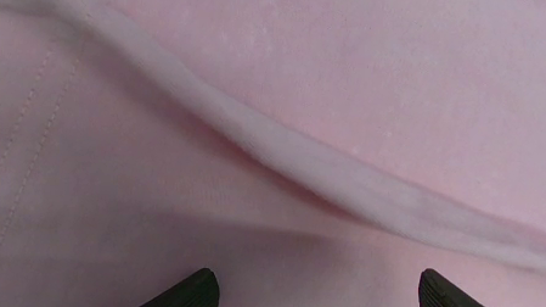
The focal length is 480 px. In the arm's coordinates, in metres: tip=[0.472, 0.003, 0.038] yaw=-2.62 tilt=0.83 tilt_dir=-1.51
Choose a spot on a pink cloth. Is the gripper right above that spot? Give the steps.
Pink cloth: pixel (320, 111)
Going straight down, the gripper lands at: (293, 267)
Gap right in the picture ≈ 0.010 m
Gap up in the picture ≈ 0.053 m
Picture right, in the arm's axes = (cos(yaw), sin(yaw)) = (cos(-2.62), sin(-2.62)) = (-0.867, -0.498)
Picture up, in the arm's axes = (-sin(yaw), cos(yaw)) = (0.498, -0.867)
Move = gap right × picture right + gap up × picture up = 0.010 × (-0.867, -0.498) + 0.053 × (0.498, -0.867) = (0.018, -0.051) m
New position = tip + move = (0.472, 0.003) + (0.018, -0.051) = (0.490, -0.048) m
Length of the move = √(0.018² + (-0.051)²) = 0.054 m
Lined up (within 0.02 m)? 0.054 ≥ 0.02, so no
